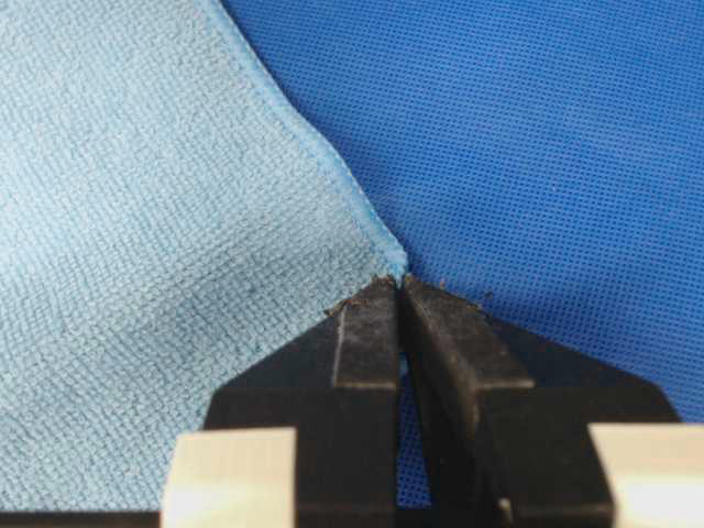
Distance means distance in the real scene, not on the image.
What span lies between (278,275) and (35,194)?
0.06 metres

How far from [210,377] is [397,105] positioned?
0.07 m

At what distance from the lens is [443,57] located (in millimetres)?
164

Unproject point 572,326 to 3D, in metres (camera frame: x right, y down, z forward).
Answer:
(0.047, 0.011, 0.148)

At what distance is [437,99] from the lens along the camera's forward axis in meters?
0.16

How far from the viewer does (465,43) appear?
0.538 ft

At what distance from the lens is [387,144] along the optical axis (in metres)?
0.16

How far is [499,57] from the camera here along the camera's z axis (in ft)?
0.53

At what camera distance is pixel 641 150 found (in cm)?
15.6

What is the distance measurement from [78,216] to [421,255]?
0.08 meters

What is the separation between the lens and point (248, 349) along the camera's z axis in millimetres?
165

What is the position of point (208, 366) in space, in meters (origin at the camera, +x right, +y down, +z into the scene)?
(-0.032, 0.021, 0.164)

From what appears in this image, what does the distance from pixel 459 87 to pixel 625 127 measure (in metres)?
0.04

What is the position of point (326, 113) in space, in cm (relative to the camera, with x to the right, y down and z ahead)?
(-0.5, -3.7, 16.3)

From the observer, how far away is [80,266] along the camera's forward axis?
0.553 ft

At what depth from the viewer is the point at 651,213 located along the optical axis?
152 mm

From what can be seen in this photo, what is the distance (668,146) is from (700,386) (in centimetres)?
5.2

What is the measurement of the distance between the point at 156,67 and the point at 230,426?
0.11 metres
